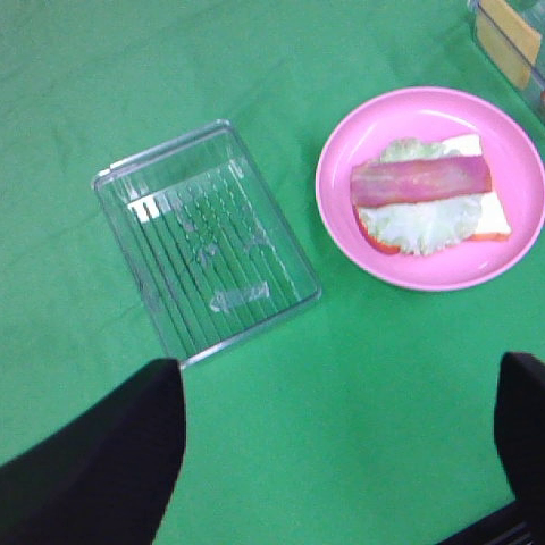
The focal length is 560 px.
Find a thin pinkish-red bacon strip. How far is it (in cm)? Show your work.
Pixel: (379, 184)
Endpoints: (351, 186), (489, 175)
Apparent span = √((489 - 351)² + (186 - 175)²) = 138 px
Real span ≈ 12.5 cm
Distance = focal length × real span / apparent span = 560 × 12.5 / 138 = 50.7 cm
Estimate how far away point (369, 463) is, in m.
0.455
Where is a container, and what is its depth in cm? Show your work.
Pixel: (220, 267)
Endpoints: (158, 146), (250, 334)
Apparent span = √((250 - 158)² + (334 - 146)²) = 209 px
Real span ≈ 19.0 cm
Distance = focal length × real span / apparent span = 560 × 19.0 / 209 = 50.9 cm
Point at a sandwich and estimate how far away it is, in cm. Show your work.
Pixel: (425, 198)
Endpoints: (353, 209), (493, 181)
Apparent span = √((493 - 353)² + (209 - 181)²) = 143 px
Real span ≈ 12.9 cm
Distance = focal length × real span / apparent span = 560 × 12.9 / 143 = 50.5 cm
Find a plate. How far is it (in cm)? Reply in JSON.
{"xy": [429, 114], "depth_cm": 55.7}
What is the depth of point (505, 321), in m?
0.497
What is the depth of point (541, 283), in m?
0.509
